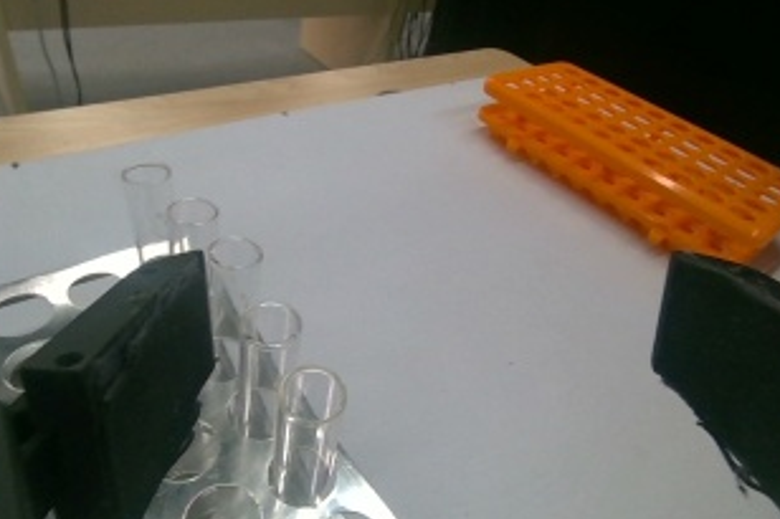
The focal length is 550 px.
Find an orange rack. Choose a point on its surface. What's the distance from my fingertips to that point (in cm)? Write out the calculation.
Where the fingertips would meet: at (426, 280), depth ≈ 11.2 cm
Orange rack: at (707, 198), depth ≈ 36.9 cm
Ahead = object depth − fingertip depth = 36.9 − 11.2 = 25.7 cm
Right of the fingertips ≈ 21.4 cm
Down from the fingertips ≈ -5.1 cm
Straight-line distance = √(ahead² + right² + down²) = √(25.7² + 21.4² + (-5.1)²) = 33.8 cm
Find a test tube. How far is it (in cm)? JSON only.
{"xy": [312, 472], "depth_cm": 15.1}
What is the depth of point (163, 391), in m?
0.079
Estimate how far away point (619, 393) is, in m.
0.289
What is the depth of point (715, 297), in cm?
8.0
